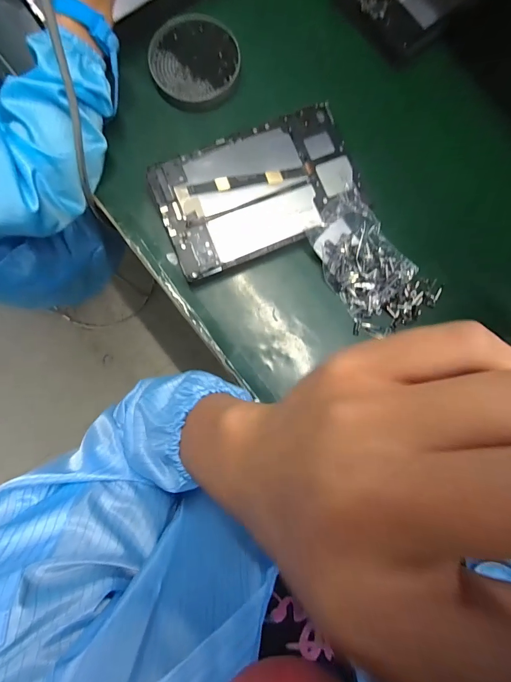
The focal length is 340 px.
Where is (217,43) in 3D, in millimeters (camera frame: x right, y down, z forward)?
(-49, -385, 443)

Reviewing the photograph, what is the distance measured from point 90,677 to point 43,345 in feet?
4.035

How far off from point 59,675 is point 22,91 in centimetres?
47.9

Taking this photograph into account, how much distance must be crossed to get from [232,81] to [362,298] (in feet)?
1.061

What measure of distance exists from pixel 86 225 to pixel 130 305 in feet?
1.761

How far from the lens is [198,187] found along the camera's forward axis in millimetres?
412

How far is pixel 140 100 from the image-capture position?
0.442 meters

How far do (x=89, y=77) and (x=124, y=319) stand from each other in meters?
0.870

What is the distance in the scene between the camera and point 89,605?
0.595 feet

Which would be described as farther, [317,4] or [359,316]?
[317,4]

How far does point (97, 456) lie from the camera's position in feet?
0.865

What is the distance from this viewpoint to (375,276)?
1.347 feet

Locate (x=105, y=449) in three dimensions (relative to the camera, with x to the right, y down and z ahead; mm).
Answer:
(-117, 85, 268)

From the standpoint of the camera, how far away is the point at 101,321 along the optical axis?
46.47 inches

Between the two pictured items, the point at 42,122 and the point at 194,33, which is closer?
the point at 42,122

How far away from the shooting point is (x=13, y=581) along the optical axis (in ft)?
0.565

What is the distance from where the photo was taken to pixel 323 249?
409mm

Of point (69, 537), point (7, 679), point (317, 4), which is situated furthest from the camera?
point (317, 4)

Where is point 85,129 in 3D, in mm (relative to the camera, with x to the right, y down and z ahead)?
(-196, -244, 394)

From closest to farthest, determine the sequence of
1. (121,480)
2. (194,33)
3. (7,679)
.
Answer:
(7,679) < (121,480) < (194,33)

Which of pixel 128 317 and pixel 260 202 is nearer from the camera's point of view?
pixel 260 202

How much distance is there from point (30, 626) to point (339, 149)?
0.495 m

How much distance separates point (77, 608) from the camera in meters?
0.177
